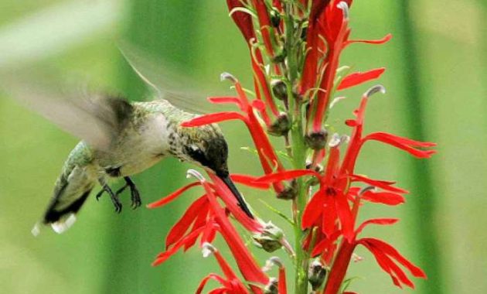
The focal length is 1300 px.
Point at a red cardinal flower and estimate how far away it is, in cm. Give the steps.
Location: (250, 123)
Endpoints: (219, 97), (282, 188)
Apparent size = sqrt((282 - 219)^2 + (188 - 97)^2) = 111 px
Actual size ≈ 3.2 cm
Distance from the camera = focal length * actual size / apparent size = 1300 * 3.2 / 111 = 37.5 cm
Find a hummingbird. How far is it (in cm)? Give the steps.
Location: (131, 152)
Endpoints: (59, 176), (218, 128)
Apparent size = sqrt((218 - 59)^2 + (176 - 128)^2) = 166 px
Actual size ≈ 5.7 cm
Distance from the camera = focal length * actual size / apparent size = 1300 * 5.7 / 166 = 44.6 cm
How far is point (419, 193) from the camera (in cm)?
44.7
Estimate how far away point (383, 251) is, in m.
0.357
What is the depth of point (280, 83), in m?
0.370
